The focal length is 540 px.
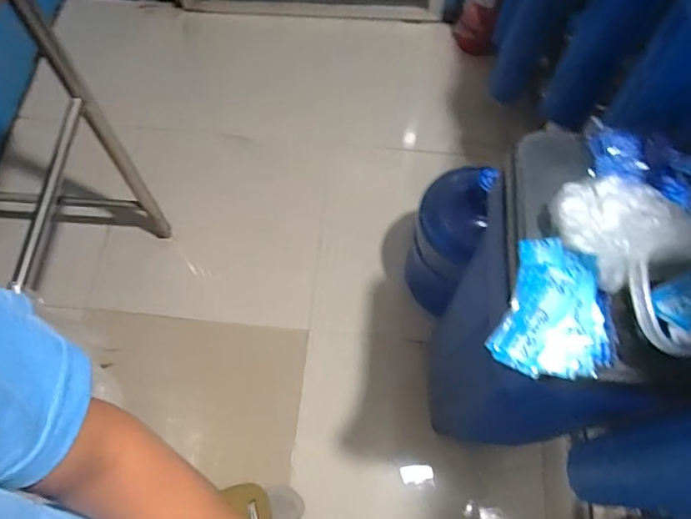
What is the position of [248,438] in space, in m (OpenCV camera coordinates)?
(-0.222, 0.410, 1.238)

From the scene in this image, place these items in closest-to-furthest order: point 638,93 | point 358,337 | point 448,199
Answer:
1. point 638,93
2. point 448,199
3. point 358,337

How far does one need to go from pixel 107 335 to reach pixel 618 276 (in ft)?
3.92

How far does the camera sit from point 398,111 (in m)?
1.94

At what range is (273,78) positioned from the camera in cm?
194.5

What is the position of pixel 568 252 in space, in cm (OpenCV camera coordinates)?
(25.7, -0.8, 62.0)

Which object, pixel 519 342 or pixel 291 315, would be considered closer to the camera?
pixel 519 342

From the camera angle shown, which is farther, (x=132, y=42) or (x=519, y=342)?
(x=132, y=42)

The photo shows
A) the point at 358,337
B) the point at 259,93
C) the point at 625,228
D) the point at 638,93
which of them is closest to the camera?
the point at 625,228

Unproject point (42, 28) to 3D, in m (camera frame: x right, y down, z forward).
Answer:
(-0.504, -0.384, 0.898)

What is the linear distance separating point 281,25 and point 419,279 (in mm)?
967

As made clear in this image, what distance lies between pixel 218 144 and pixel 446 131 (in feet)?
2.61

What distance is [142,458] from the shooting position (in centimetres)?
37.4

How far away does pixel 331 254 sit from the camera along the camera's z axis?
165.2 cm

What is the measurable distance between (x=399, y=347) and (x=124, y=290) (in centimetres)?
84.1

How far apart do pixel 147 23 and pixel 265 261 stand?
0.87 meters

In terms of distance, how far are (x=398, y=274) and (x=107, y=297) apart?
86.3 cm

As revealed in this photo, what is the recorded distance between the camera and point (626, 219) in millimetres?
580

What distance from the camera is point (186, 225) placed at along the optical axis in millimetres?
1690

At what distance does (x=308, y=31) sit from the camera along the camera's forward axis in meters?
1.77

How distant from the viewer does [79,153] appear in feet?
4.09

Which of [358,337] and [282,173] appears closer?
[358,337]

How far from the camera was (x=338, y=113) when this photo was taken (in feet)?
6.47
